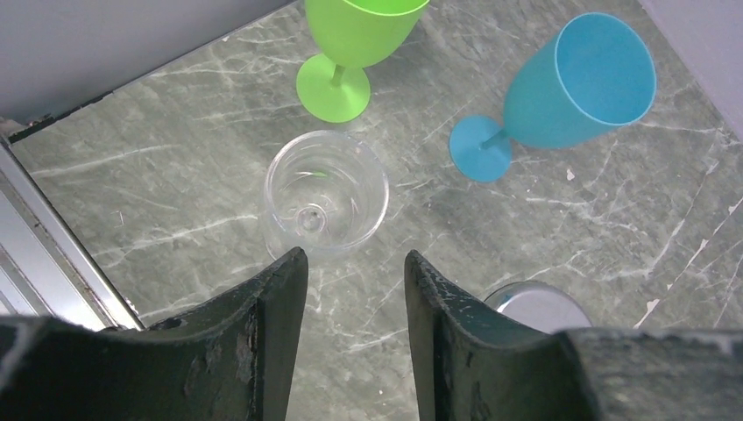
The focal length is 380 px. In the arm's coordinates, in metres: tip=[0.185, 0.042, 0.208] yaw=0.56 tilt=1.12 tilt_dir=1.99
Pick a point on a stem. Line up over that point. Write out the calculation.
Stem: at (336, 79)
Spot straight below the gripper: (299, 276)
Offset right in the picture ≈ 0.023 m
Offset up in the picture ≈ 0.185 m
Picture right, in the arm's axes = (cos(yaw), sin(yaw)) = (cos(0.56), sin(0.56)) = (0.847, 0.531)
Picture up, in the arm's axes = (-sin(yaw), cos(yaw)) = (-0.531, 0.847)
Move = offset right · picture right + offset up · picture up = 0.023 · (0.847, 0.531) + 0.185 · (-0.531, 0.847) = (-0.079, 0.169) m
New position = tip + move = (0.185, 0.042) + (-0.079, 0.169) = (0.106, 0.211) m
Length of the move = √((-0.079)² + 0.169²) = 0.187 m
Lined up already (within 0.02 m)? 0.187 ≥ 0.02, so no
